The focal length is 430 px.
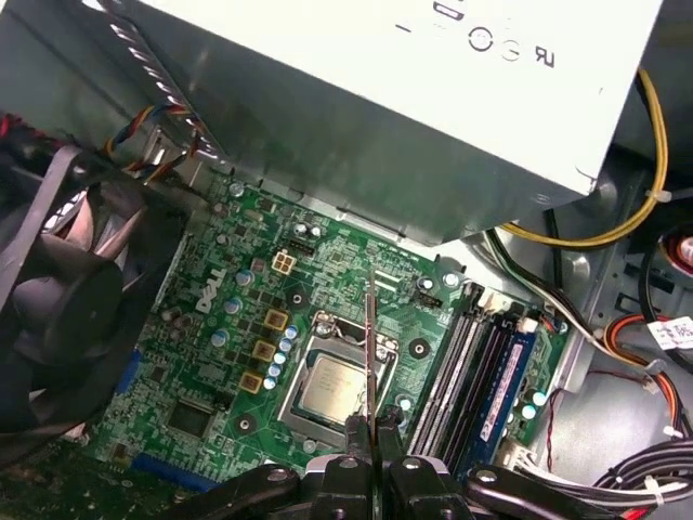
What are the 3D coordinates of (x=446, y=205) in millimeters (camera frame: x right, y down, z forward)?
(39, -23, 164)

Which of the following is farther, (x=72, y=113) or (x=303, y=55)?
(x=72, y=113)

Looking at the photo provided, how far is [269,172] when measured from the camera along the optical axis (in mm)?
234

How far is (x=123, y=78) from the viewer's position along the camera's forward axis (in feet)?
0.525

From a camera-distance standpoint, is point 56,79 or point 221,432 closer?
point 56,79

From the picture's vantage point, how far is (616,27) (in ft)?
0.361

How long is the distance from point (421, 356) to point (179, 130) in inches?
6.86

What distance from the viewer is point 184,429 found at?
234mm

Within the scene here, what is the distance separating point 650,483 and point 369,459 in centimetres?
16.3

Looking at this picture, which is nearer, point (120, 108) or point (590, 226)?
point (120, 108)

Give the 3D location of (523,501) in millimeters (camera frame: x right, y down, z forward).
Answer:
(40, 53, 95)

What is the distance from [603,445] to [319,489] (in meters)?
0.249

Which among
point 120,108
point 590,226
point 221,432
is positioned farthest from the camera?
point 590,226

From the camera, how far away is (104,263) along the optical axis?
5.50 inches

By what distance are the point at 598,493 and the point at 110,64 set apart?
272 millimetres

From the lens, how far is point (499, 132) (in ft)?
0.351

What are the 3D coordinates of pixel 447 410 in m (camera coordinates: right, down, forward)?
(0.057, 0.080, 0.239)

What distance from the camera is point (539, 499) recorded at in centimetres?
9.5

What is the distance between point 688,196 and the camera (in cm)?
22.9

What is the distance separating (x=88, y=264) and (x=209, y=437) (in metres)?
0.139

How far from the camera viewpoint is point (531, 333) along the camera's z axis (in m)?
0.227

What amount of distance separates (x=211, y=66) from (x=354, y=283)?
0.146 m

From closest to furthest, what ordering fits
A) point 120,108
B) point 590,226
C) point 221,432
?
point 120,108 → point 221,432 → point 590,226
